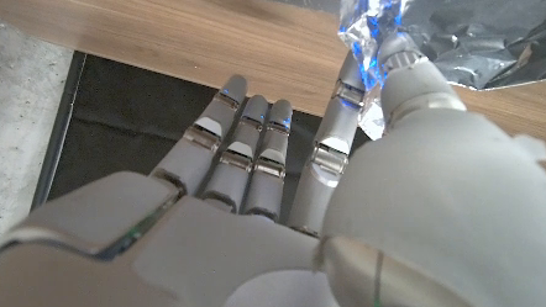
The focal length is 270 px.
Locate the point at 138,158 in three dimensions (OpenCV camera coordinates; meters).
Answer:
(-0.232, 0.008, 0.484)

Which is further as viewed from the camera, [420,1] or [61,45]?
[61,45]

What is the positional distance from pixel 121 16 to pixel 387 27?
1.018 feet

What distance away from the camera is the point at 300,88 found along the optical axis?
35.2cm

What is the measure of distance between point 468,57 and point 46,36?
58.5cm

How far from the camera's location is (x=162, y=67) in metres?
0.441

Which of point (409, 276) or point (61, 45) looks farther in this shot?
point (61, 45)

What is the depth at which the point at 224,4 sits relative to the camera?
0.760ft

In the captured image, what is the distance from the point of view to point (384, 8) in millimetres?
106

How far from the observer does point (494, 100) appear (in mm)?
246

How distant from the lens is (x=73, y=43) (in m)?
0.456

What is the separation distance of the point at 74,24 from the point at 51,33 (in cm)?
10.4

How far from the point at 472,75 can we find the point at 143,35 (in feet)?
1.133

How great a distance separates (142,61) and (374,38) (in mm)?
420

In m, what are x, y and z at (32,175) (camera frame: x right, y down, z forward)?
(-0.474, 0.041, 0.558)

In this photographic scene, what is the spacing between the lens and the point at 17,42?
1.565ft

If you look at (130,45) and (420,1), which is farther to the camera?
(130,45)

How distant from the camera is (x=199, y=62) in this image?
0.374 m

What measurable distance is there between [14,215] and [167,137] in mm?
344

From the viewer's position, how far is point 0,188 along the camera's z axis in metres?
0.508

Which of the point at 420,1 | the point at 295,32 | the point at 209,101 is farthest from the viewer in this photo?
the point at 209,101

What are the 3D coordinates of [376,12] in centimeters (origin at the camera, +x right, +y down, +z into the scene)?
(4.1, -5.2, 10.9)

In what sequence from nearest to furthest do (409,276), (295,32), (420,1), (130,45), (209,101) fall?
(409,276), (420,1), (295,32), (130,45), (209,101)
